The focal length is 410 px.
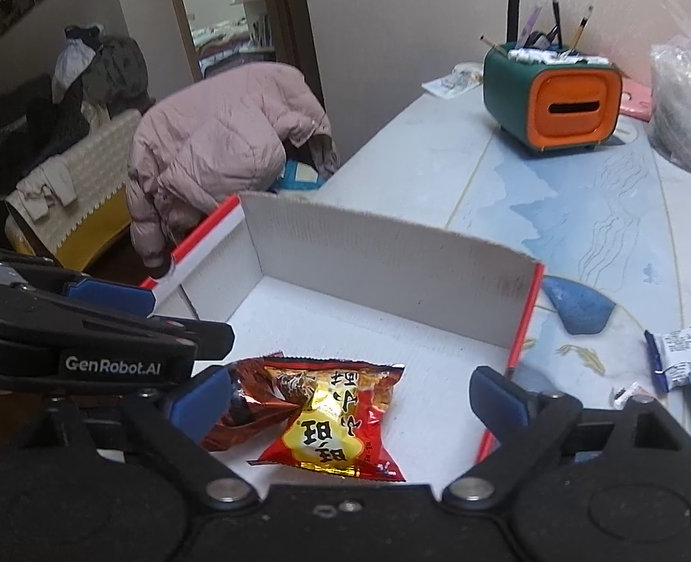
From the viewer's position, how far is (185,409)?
0.330 ft

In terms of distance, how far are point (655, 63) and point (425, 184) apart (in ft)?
1.545

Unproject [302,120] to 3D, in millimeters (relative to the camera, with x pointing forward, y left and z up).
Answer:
(1025, 114, 418)

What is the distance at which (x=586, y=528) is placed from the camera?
0.141ft

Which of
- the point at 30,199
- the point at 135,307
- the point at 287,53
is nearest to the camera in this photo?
the point at 135,307

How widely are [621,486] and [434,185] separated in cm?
51.6

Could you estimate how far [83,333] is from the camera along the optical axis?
0.098m

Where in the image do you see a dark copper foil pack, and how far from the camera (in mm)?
(243, 407), 275 mm

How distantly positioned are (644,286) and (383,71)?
996 mm

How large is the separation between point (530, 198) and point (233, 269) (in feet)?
1.228

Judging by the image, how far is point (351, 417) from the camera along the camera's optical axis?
0.262 metres

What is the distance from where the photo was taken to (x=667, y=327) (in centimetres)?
32.2

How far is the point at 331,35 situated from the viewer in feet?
3.613

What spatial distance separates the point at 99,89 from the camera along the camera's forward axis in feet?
4.731

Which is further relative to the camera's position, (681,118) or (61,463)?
(681,118)

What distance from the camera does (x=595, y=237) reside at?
1.396 ft

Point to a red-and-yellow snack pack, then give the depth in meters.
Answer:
(333,423), 0.254 meters

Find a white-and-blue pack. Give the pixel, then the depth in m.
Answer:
(681, 348), 0.284 m

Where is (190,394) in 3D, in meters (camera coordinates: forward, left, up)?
(0.107, 0.043, -0.032)

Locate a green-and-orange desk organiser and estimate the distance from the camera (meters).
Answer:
(552,102), 0.490 meters

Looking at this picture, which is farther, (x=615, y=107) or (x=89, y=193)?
(x=89, y=193)
